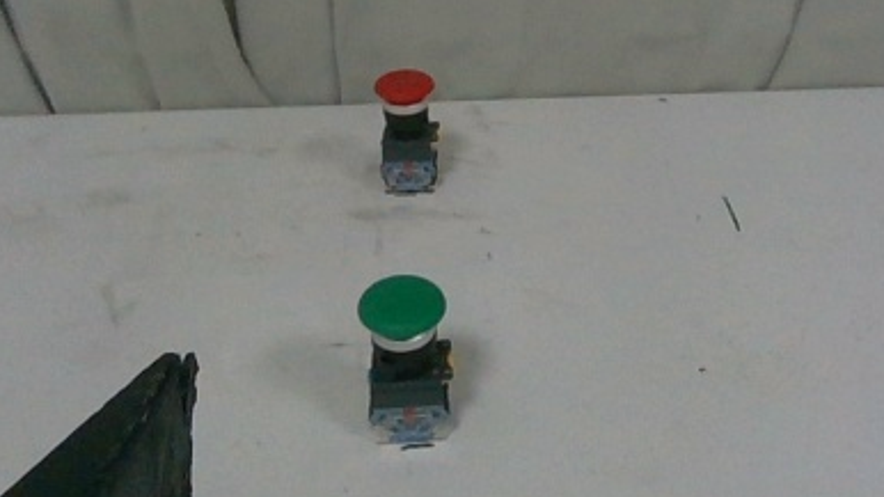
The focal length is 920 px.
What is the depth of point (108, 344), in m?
0.492
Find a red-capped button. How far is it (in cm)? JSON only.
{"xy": [404, 85], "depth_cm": 57.9}
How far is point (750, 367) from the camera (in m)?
0.462
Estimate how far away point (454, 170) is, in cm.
62.9
